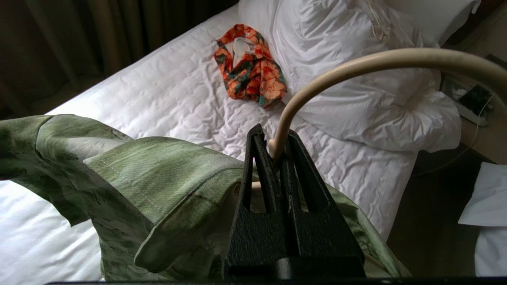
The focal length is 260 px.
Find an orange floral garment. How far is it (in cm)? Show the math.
Pixel: (254, 80)
Endpoints: (223, 80), (271, 55)
Apparent size = sqrt((271 - 223)^2 + (80 - 55)^2) = 54 px
Physical size: about 22.6 cm
Distance = focal length * physical size / apparent size = 260 * 22.6 / 54 = 108.8 cm
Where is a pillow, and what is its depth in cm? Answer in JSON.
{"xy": [384, 110], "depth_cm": 97.7}
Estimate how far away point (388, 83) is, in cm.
96.1
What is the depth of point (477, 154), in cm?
133.8
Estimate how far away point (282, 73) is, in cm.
105.3
